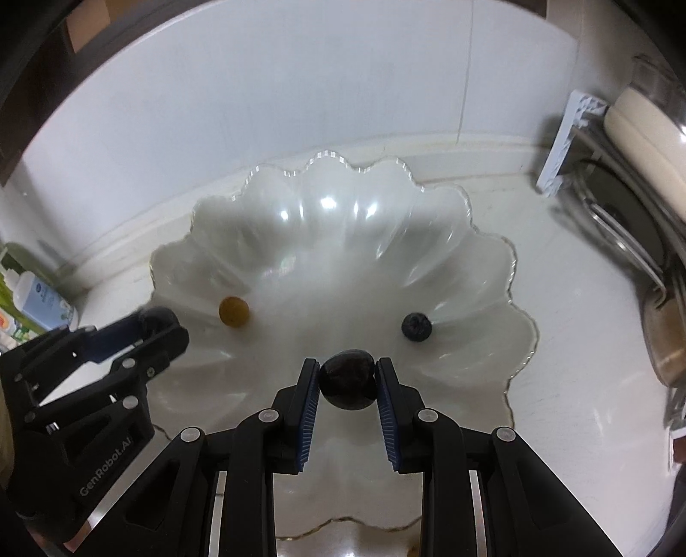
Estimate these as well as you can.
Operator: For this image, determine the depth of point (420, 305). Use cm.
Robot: 20.1
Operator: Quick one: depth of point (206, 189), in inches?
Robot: 9.6
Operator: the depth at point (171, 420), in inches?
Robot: 5.2
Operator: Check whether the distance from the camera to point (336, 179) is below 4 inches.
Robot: no
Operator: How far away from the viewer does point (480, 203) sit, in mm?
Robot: 270
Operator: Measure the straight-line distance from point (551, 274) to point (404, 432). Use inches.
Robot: 10.0
